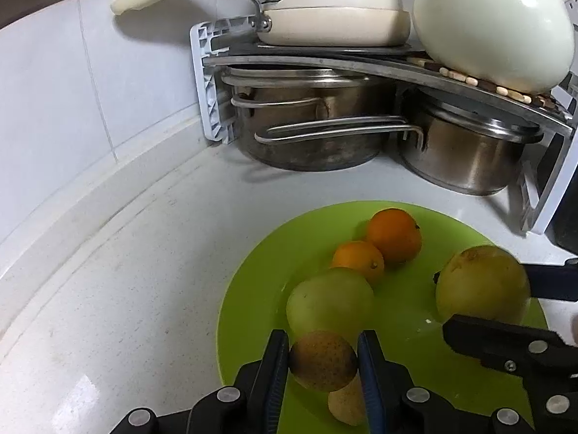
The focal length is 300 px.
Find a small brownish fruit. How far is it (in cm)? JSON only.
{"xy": [323, 361], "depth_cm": 11.0}
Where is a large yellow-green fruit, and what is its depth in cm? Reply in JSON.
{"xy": [482, 285], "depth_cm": 11.6}
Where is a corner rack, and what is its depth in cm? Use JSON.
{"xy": [375, 62], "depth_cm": 21.6}
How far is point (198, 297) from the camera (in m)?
0.208
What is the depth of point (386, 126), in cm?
25.9
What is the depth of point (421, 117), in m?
0.273
